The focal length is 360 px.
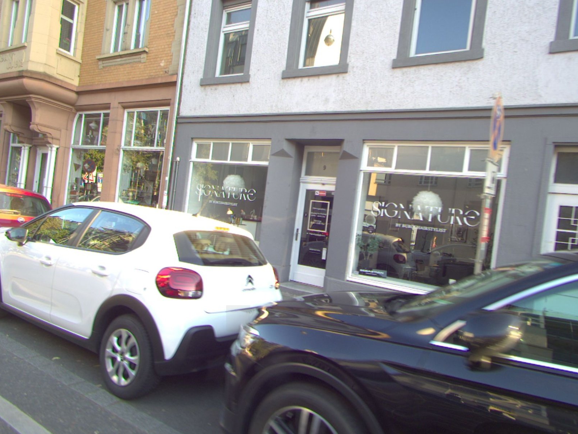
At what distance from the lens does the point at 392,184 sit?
1115 cm

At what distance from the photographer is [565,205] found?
5054 mm

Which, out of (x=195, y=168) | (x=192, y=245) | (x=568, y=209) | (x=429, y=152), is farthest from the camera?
(x=195, y=168)

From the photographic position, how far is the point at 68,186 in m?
11.9

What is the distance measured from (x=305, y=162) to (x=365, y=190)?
1.57 m

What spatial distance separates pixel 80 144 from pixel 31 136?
7.38ft

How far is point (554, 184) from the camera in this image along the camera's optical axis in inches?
202

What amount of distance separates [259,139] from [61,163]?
24.8ft

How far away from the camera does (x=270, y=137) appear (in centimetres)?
760

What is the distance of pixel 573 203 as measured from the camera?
500 centimetres

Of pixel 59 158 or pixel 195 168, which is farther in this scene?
pixel 59 158

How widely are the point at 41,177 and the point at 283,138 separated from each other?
9.81 m

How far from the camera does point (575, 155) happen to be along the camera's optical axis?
5035mm

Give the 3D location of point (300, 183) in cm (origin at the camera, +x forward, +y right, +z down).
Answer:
(772, 26, -69)

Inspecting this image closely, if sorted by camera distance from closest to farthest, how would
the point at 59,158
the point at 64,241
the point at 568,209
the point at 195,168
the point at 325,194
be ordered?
the point at 64,241 < the point at 568,209 < the point at 325,194 < the point at 195,168 < the point at 59,158

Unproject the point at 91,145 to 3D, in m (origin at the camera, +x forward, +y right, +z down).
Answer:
(11.46, -6.11, -2.14)

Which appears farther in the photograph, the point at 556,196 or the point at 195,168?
the point at 195,168

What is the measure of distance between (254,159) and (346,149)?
7.50 feet

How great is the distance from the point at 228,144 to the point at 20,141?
8.41 meters

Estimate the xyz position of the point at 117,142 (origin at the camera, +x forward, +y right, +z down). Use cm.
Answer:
(1042, -485, -202)

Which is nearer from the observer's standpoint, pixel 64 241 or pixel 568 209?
pixel 64 241

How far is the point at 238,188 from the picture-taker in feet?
27.4

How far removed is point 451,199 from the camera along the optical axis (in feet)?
34.6
